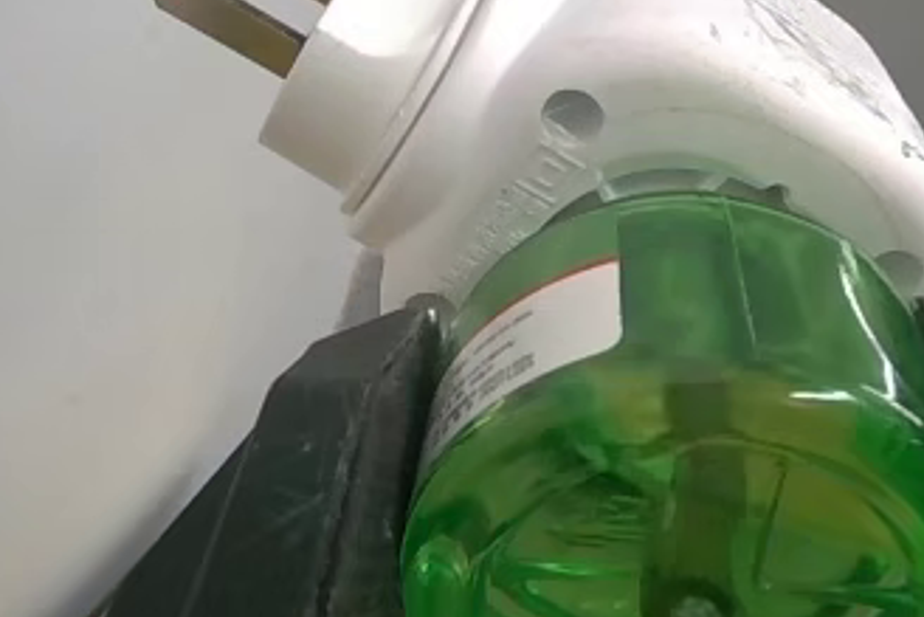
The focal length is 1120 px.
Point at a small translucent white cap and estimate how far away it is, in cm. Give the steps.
Position in the image: (339, 114)
Edges: (319, 26), (424, 85)
Size in the image = √((424 - 319)² + (85 - 26)²) = 120 px
True size ≈ 1.2 cm
Distance = focal length · true size / size in the image = 1120 · 1.2 / 120 = 11.2 cm
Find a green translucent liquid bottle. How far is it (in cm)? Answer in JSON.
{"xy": [702, 545], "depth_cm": 7.9}
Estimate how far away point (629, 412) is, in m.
0.073
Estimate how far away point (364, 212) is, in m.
0.105
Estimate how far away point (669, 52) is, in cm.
9.5
